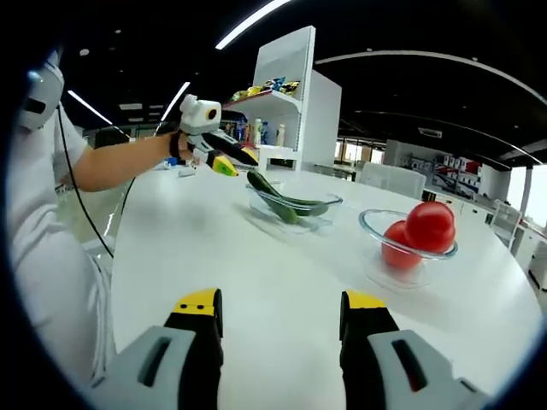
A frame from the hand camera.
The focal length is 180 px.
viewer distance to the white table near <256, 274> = 20.4 cm
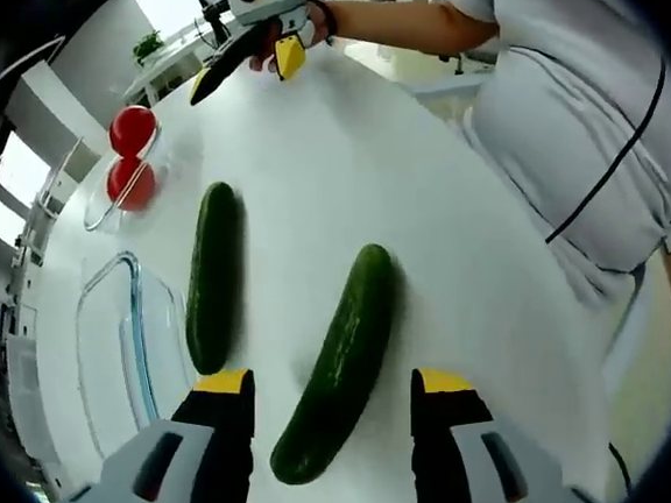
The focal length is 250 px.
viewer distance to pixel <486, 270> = 14.5 cm
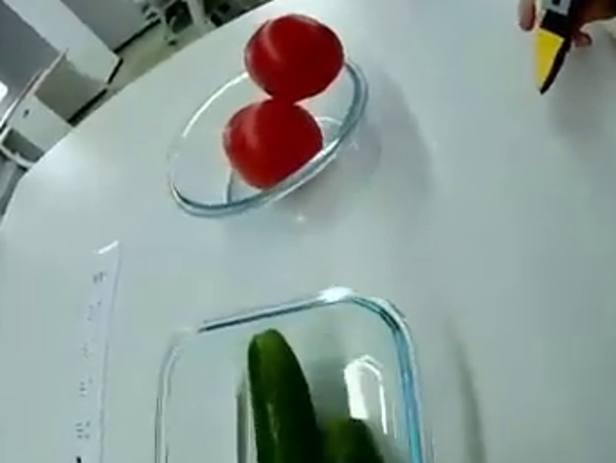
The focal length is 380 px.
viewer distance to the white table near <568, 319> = 17.4 cm
